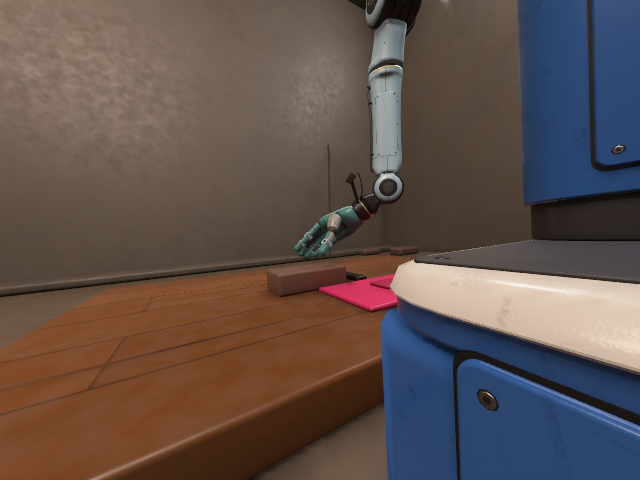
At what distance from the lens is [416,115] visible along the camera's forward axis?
189.2 cm

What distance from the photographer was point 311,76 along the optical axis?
1902mm

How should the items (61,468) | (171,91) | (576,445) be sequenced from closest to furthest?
1. (576,445)
2. (61,468)
3. (171,91)

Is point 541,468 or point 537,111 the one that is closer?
point 541,468

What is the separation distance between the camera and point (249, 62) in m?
1.650

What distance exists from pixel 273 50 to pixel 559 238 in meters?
2.216

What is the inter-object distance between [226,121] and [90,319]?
1.516 m

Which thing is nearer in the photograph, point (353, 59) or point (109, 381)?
point (109, 381)

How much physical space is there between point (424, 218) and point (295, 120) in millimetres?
1334

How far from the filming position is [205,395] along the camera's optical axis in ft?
0.668

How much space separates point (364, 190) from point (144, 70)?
178.2 centimetres

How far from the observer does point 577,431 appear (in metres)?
0.048

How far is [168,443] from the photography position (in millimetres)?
157

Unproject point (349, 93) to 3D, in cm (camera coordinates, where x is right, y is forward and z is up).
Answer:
(27.5, 209.8, 136.5)

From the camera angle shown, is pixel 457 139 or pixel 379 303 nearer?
pixel 379 303

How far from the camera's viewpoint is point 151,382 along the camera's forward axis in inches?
8.94

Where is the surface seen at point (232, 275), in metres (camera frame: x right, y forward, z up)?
(-0.336, 0.865, -0.136)

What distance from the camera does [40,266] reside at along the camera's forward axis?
3.728 ft

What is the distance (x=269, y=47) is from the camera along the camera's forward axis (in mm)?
1724

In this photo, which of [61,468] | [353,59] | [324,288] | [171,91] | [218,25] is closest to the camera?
[61,468]

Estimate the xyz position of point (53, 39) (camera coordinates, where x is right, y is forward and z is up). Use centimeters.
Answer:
(-137.6, 116.2, 103.5)

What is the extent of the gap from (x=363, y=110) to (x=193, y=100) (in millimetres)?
1476

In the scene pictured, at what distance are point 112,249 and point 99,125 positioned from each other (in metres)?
0.690
